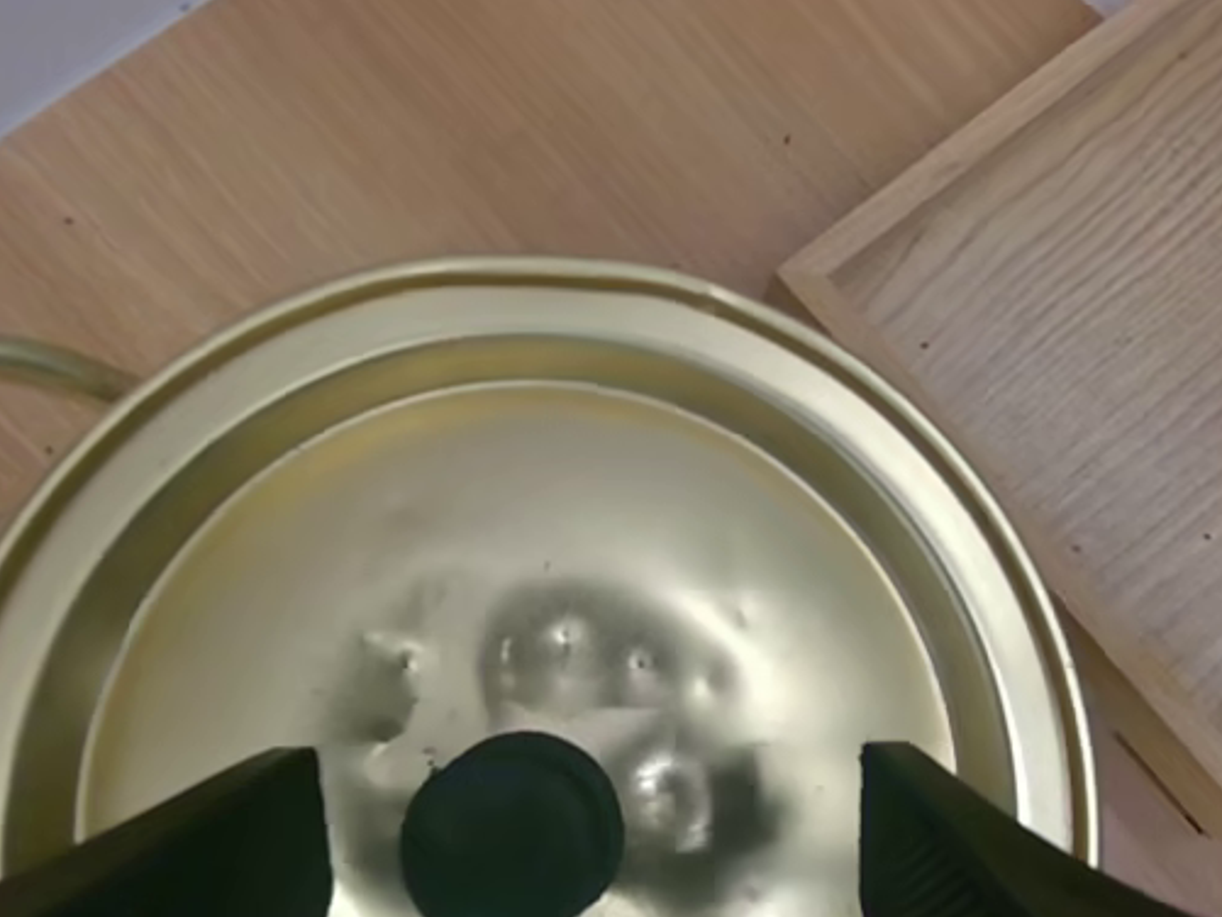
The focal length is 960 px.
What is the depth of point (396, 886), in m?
0.133
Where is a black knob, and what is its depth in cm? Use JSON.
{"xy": [510, 835], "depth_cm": 11.3}
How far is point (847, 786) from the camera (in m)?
0.143
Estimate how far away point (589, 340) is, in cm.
14.9
